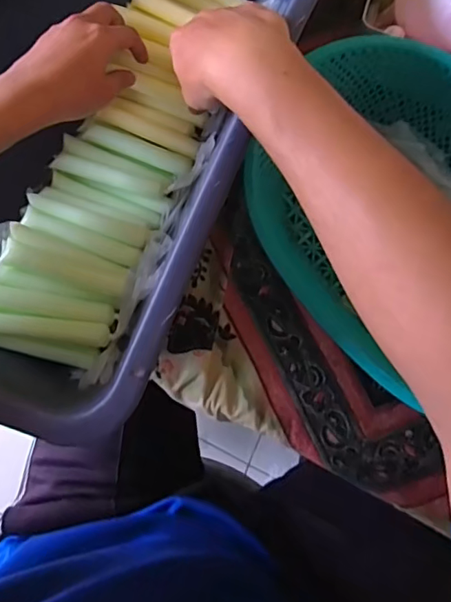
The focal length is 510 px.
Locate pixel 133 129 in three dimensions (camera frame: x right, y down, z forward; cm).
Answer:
(-8.9, -16.7, 46.2)

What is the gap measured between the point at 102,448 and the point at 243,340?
0.202 m

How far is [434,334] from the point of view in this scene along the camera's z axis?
0.252m

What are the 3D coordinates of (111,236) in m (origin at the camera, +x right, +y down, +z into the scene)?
(-0.099, -0.059, 0.429)

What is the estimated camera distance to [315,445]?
0.482m

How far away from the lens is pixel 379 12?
1.506 ft

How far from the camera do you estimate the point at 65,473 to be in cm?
55.5

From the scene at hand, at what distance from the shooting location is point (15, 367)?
40.4 centimetres

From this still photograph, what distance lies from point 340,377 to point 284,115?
27.1 cm

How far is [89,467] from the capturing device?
1.833 feet

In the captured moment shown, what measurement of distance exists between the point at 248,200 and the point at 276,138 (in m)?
0.111

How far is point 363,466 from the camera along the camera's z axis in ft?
1.591

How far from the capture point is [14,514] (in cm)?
53.7

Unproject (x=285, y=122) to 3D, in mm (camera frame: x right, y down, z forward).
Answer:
(33, -103, 279)

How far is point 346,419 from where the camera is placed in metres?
0.487

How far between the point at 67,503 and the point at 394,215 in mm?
438

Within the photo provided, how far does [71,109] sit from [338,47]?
0.725 feet
